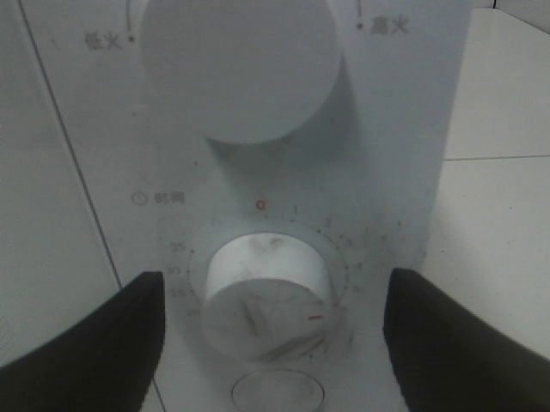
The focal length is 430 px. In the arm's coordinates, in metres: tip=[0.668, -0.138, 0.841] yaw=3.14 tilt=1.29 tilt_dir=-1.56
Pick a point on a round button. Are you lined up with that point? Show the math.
Round button: pixel (245, 69)
Going straight down, the gripper lands at: (275, 300)
Offset right in the image ~ -0.004 m
Offset up in the image ~ -0.001 m
Image right, in the arm's axes = (cos(yaw), sin(yaw)) = (cos(3.14), sin(3.14)) = (-1.000, 0.002)
Image up, in the arm's axes = (-sin(yaw), cos(yaw)) = (-0.002, -1.000)
Move = offset right * image right + offset up * image up = -0.004 * (-1.000, 0.002) + (-0.001) * (-0.002, -1.000) = (0.004, 0.001) m
Goal = tip + move = (0.668, -0.138) + (0.004, 0.001) = (0.672, -0.137) m
Length of the move = sqrt(0.004**2 + 0.001**2) = 0.004 m
Lined up (within 0.02 m)? 0.004 < 0.02, so yes
